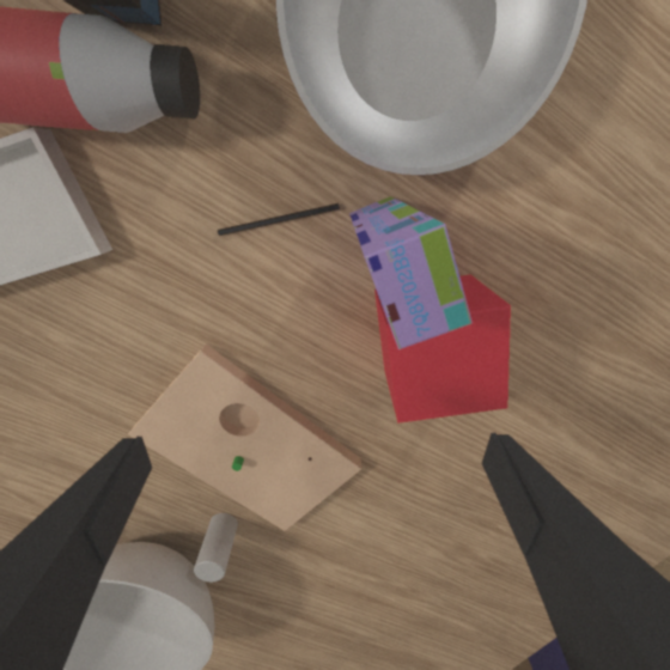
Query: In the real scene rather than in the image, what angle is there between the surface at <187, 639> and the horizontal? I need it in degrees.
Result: 63°.
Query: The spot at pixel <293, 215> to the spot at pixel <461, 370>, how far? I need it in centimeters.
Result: 13 centimetres.
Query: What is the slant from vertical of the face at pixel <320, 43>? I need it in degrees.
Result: 54°.
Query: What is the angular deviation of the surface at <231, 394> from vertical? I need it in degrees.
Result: 90°.
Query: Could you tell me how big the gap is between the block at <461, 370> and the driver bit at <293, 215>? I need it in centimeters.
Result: 6 centimetres.
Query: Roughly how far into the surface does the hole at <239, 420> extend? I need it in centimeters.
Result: 1 centimetre.
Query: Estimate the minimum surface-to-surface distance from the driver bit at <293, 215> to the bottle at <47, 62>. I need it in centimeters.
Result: 6 centimetres.
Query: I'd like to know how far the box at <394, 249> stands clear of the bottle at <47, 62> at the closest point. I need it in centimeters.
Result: 9 centimetres.
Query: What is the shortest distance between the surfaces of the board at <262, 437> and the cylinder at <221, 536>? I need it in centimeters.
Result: 3 centimetres.
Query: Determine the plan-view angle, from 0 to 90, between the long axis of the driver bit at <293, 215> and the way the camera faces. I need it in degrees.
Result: 79°.
